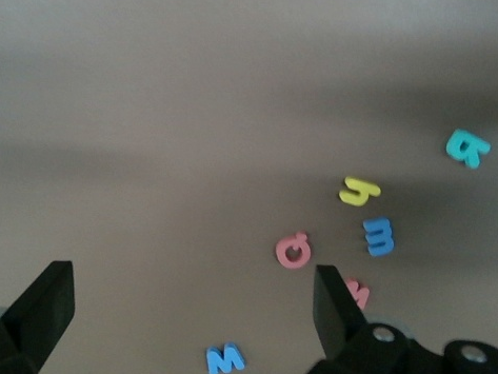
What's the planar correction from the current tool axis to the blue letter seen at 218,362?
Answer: right by 0.008 m; down by 0.210 m
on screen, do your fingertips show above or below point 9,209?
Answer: below
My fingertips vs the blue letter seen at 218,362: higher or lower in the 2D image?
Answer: higher
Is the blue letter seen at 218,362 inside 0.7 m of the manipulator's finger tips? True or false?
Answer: true
